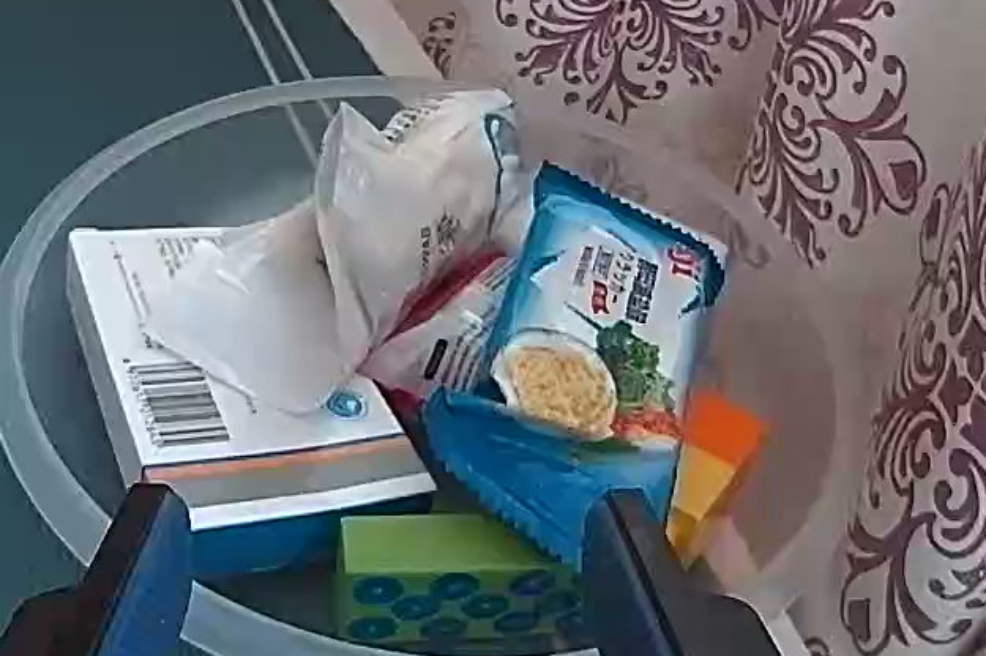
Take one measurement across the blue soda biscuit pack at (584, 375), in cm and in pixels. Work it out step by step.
True size ≈ 4.3 cm
Edges: (492, 331), (680, 421)
Size in pixels = √((680 - 492)² + (421 - 331)²) = 208 px
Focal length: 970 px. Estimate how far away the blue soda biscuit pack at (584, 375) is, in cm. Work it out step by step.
Distance from the camera = focal length × true size / size in pixels = 970 × 4.3 / 208 = 20.1 cm
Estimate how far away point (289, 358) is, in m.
0.224
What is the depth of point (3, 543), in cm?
21.1
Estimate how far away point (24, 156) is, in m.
0.337
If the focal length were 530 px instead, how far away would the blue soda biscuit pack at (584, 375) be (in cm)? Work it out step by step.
Distance from the camera = focal length × true size / size in pixels = 530 × 4.3 / 208 = 11.0 cm
